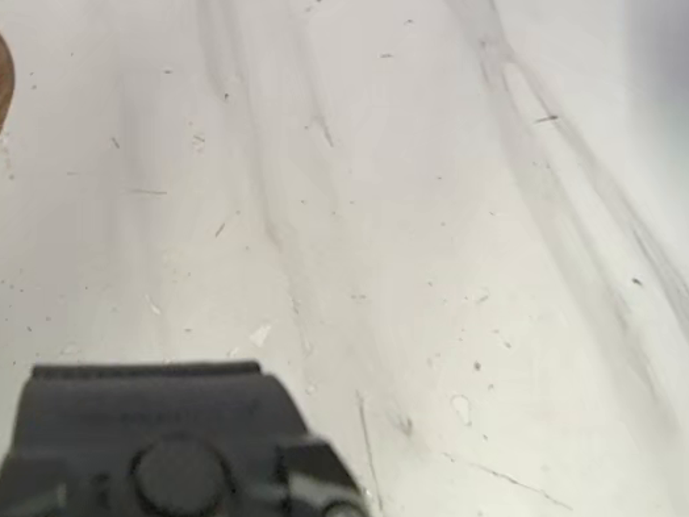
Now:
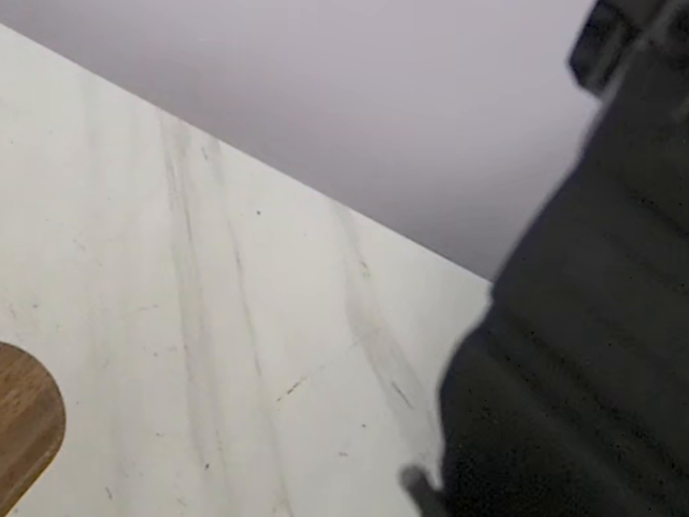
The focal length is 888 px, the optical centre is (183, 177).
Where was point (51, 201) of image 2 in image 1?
out of view
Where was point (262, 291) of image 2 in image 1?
out of view
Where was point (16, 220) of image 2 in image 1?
out of view
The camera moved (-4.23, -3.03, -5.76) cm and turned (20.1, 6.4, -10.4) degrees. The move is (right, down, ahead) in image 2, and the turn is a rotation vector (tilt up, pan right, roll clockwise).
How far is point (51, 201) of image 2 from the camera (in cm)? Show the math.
Same point in image 1: out of view, so can't triangulate
Depth by eye: about 55.3 cm
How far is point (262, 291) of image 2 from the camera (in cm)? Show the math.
Same point in image 1: out of view, so can't triangulate
Depth by eye: about 55.6 cm
